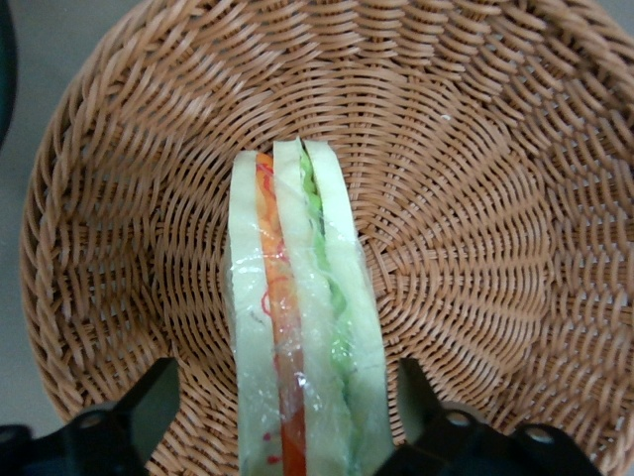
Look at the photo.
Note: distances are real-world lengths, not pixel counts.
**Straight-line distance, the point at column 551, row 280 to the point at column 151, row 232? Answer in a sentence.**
The actual distance between the point at column 551, row 280 and the point at column 151, row 232 is close to 21.3 cm.

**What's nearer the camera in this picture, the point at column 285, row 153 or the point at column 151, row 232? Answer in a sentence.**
Comparing the point at column 285, row 153 and the point at column 151, row 232, the smaller distance from the camera belongs to the point at column 285, row 153.

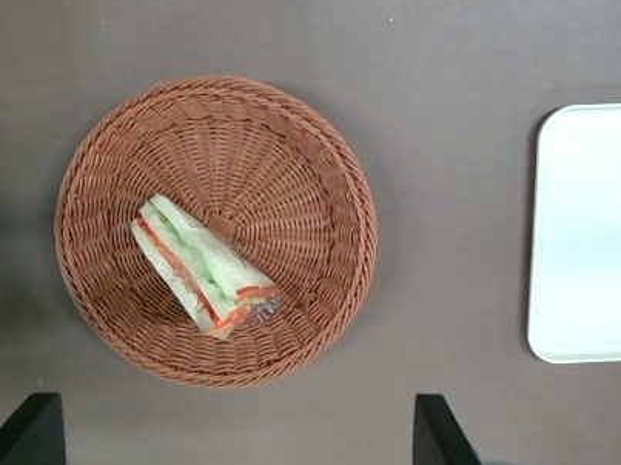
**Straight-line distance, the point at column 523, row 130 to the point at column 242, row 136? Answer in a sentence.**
The actual distance between the point at column 523, row 130 and the point at column 242, row 136 is close to 26.9 cm.

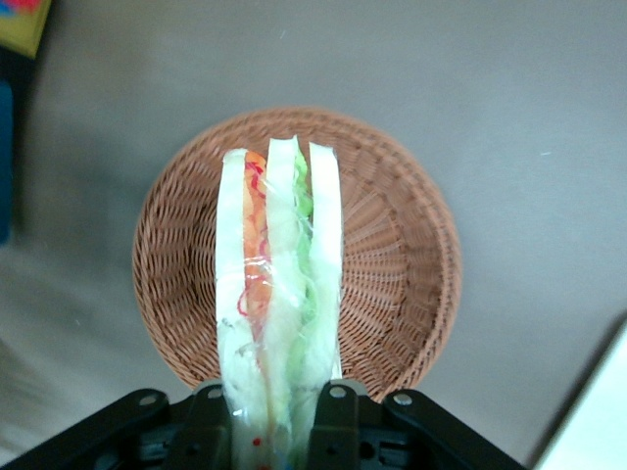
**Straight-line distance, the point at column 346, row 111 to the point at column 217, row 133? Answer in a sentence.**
The actual distance between the point at column 346, row 111 and the point at column 217, row 133 is close to 12.2 cm.

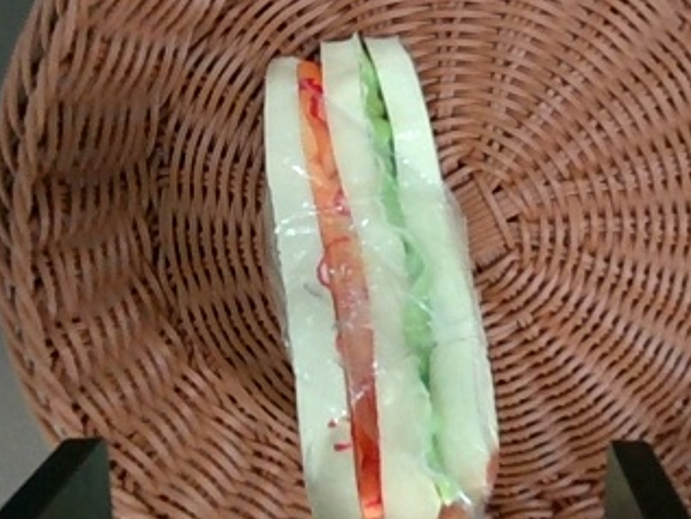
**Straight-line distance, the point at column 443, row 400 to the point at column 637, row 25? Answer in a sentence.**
The actual distance between the point at column 443, row 400 and the point at column 637, row 25 is close to 14.5 cm.

